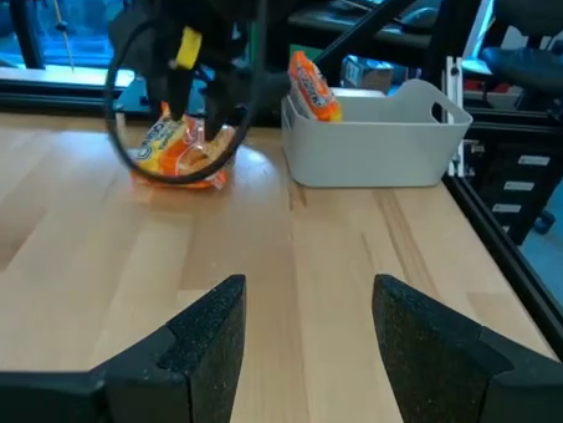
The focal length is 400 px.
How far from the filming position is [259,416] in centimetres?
24.0

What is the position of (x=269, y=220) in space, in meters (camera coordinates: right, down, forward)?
(-0.013, 0.009, 0.395)

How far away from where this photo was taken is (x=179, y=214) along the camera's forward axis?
38.9 cm

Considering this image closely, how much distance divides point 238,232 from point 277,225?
0.129 feet

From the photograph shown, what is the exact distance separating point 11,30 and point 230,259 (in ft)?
8.78

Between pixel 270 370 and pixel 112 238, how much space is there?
7.38 inches

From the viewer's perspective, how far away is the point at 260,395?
25.1 centimetres

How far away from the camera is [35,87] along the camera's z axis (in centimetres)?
56.4

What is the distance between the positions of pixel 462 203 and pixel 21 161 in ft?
1.63

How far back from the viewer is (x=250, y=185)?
0.44 metres

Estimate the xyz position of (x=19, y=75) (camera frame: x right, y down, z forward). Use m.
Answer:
(-0.398, -0.206, 0.598)

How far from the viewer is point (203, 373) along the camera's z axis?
0.06m

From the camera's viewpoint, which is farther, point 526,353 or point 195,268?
point 195,268

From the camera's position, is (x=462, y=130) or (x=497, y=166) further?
(x=497, y=166)

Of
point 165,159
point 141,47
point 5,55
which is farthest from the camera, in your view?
point 5,55

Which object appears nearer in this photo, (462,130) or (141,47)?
(141,47)

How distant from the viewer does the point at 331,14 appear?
2.906 feet

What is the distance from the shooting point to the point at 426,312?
0.08 m

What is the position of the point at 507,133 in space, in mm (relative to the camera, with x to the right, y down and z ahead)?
(318, -109, 574)

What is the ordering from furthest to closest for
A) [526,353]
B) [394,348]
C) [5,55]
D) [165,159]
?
[5,55] > [165,159] > [394,348] > [526,353]

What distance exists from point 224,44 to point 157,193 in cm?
16.4

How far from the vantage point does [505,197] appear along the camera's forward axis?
0.63 m

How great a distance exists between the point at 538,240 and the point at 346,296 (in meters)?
1.80
